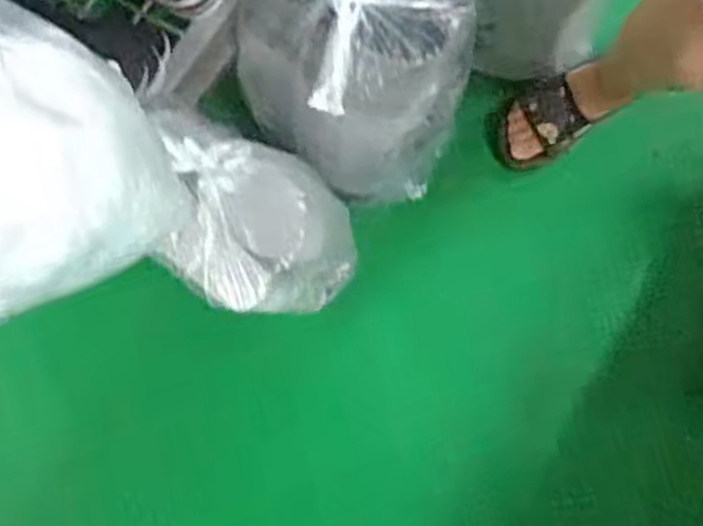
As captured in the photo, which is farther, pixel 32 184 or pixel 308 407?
pixel 308 407

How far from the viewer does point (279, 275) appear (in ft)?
2.690

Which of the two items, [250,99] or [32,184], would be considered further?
[250,99]

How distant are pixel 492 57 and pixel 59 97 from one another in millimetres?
626

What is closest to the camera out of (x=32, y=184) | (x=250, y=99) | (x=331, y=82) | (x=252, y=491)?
(x=32, y=184)

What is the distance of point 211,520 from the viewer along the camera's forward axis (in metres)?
1.366

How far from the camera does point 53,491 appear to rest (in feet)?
4.294

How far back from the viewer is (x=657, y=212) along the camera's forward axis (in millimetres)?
1070

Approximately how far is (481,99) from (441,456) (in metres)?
0.682

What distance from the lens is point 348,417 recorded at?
1496 millimetres

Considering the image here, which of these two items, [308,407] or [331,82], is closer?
[331,82]

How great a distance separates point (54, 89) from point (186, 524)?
0.959 metres

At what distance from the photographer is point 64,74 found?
0.552 meters

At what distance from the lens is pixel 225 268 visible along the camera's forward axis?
81.9 centimetres

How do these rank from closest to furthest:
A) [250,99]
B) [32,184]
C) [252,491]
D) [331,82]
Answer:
[32,184] < [331,82] < [250,99] < [252,491]

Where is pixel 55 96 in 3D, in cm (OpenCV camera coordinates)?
(-18.2, -10.5, 53.5)

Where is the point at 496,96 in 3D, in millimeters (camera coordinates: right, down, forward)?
(188, -215, 1045)

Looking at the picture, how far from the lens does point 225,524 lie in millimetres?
1366

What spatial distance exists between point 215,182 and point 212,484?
2.403ft

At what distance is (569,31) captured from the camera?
1011 mm

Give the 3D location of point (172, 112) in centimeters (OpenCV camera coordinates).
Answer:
(-17.7, -15.4, 85.4)

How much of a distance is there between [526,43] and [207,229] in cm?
47.7

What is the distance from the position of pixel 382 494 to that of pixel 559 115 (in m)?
0.744
